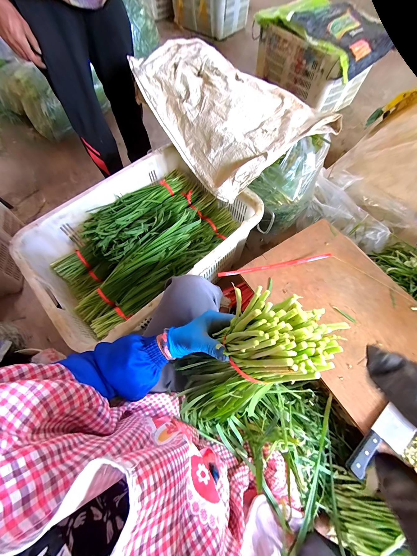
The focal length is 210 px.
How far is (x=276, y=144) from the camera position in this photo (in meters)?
0.586

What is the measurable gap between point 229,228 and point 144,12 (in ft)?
4.791

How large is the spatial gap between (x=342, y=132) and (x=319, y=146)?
3.173ft

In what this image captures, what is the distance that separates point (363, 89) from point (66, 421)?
2247 mm

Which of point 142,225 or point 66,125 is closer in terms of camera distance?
point 142,225

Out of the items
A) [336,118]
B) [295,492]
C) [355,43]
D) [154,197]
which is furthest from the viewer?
[355,43]

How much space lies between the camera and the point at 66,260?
727 millimetres

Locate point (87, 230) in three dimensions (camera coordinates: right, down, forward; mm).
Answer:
(-396, -154, 695)

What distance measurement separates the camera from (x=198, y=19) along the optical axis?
169.3cm

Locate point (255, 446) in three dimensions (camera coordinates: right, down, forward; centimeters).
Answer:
(10.4, 37.6, 47.5)

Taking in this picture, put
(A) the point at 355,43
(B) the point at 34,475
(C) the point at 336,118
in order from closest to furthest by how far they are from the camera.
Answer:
(B) the point at 34,475
(C) the point at 336,118
(A) the point at 355,43

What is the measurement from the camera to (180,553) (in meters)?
0.197

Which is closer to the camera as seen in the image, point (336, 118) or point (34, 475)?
point (34, 475)

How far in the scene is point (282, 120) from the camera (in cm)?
61.9

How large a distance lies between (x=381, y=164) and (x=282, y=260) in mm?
629

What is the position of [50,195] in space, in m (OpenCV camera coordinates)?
(-0.882, -0.460, 1.190)

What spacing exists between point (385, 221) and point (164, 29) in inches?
90.69

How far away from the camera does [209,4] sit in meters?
1.594

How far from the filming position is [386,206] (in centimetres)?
87.3

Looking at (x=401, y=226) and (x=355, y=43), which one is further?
(x=355, y=43)

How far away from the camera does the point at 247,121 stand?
61.4 cm

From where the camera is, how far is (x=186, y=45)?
2.210ft

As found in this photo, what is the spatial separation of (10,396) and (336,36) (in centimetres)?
179.3
